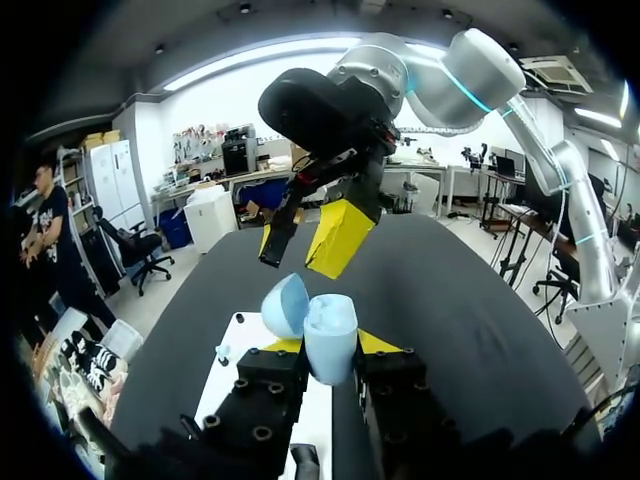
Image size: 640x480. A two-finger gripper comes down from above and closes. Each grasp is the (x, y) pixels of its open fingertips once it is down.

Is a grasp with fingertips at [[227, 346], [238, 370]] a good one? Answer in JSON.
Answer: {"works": true}

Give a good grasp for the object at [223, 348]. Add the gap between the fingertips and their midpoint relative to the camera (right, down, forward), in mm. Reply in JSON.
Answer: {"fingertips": [[214, 358], [239, 360]], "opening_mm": 40, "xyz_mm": [-139, 140, 221]}

